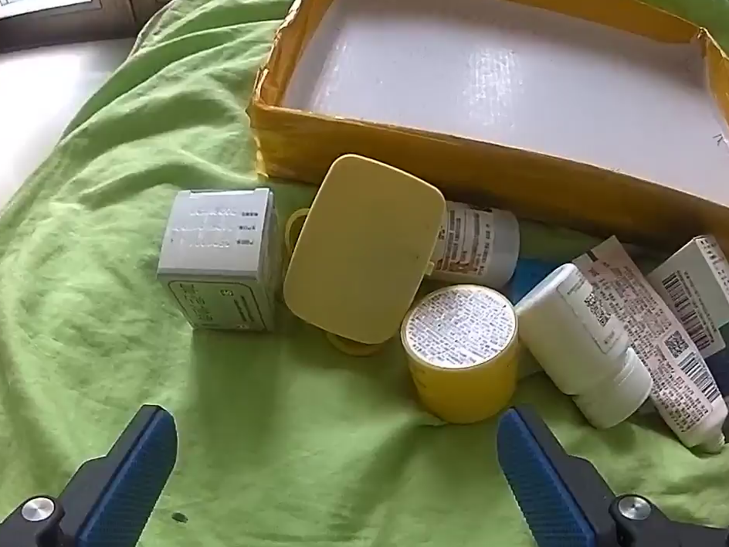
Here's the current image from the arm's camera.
Would the shallow yellow cardboard tray at x=522, y=165 mostly fit inside a crop of the image's left half?
no
Swinging the camera left or right: which one points it more at the grey box at x=221, y=258?
left
